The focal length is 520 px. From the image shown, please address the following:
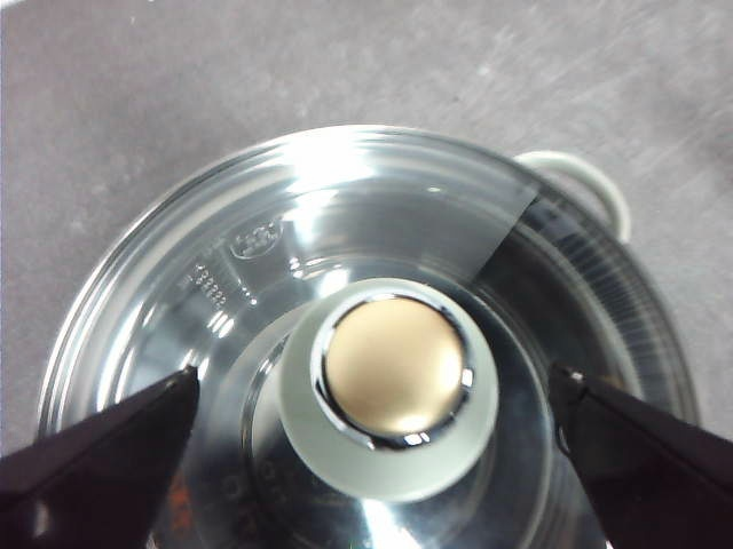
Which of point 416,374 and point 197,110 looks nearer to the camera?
point 416,374

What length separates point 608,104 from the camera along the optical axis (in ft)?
1.40

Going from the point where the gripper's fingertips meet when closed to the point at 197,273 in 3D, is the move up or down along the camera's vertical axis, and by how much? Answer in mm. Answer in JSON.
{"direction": "up", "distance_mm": 27}

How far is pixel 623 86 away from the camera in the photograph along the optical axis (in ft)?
1.43

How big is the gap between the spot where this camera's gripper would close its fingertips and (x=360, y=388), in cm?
1.3

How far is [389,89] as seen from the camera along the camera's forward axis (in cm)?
42.5

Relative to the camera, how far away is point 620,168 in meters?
0.40

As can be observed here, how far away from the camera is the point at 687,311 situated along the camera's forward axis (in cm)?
36.1

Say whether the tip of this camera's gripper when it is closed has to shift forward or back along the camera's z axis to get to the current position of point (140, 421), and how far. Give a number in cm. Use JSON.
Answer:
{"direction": "back", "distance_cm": 3.0}

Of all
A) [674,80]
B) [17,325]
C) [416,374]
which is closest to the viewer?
[416,374]

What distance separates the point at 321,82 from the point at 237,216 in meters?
0.23

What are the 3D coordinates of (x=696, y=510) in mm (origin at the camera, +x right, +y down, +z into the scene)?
(51, 38, 83)

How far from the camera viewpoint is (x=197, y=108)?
16.13 inches

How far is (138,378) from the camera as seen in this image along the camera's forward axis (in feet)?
0.71

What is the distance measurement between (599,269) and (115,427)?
0.20 m

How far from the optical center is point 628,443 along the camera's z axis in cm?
10.0

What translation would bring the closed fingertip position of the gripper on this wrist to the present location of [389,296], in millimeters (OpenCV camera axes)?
(5, -20, 24)

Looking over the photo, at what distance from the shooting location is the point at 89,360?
203 mm

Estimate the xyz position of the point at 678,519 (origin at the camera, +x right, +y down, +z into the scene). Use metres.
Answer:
(0.051, 0.041, 0.087)

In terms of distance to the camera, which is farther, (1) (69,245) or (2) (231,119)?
(2) (231,119)

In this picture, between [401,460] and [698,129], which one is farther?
[698,129]

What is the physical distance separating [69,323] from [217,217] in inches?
2.80

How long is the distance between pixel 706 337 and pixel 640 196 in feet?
0.37

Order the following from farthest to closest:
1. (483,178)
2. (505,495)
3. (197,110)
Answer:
1. (197,110)
2. (505,495)
3. (483,178)

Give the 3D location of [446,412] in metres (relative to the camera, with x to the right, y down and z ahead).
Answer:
(0.020, 0.038, 0.143)

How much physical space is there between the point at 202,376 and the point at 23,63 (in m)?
0.35

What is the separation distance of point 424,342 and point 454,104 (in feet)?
1.04
